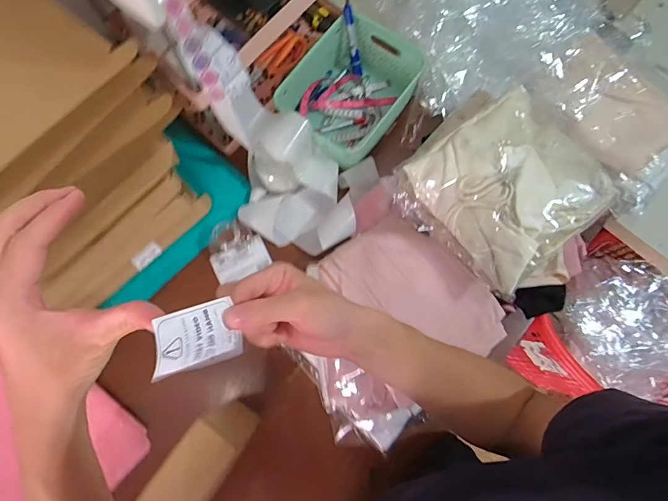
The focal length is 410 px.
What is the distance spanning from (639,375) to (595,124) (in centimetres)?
64.7

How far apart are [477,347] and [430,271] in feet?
0.455

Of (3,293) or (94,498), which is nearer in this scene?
(3,293)

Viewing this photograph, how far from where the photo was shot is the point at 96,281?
0.695 m

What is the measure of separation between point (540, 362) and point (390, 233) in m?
0.733

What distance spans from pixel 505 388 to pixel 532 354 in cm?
85.3

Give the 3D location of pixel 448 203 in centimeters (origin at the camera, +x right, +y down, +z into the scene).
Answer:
(17.3, -7.1, 62.2)

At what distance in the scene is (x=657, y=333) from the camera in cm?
101.6

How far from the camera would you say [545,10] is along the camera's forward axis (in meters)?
0.773

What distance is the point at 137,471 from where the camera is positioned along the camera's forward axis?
0.690 metres

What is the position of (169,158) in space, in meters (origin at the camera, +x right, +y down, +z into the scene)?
(-0.273, -0.154, 0.686)

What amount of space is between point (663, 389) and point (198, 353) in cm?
115.9

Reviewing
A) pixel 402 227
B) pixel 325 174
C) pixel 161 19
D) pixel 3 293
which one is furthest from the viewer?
pixel 325 174

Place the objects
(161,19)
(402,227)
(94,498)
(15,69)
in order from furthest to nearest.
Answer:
(402,227) > (15,69) > (161,19) > (94,498)

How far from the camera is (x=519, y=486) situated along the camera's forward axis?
32.0 cm

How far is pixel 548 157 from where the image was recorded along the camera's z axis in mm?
609

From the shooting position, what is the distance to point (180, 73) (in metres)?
0.614

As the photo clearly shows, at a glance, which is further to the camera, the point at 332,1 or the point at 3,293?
the point at 332,1

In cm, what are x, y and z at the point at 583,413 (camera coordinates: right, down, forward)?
(20.9, 13.7, 34.6)

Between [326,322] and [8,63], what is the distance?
53.2 cm

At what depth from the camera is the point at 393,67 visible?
0.829 m

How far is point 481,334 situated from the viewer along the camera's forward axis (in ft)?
2.119
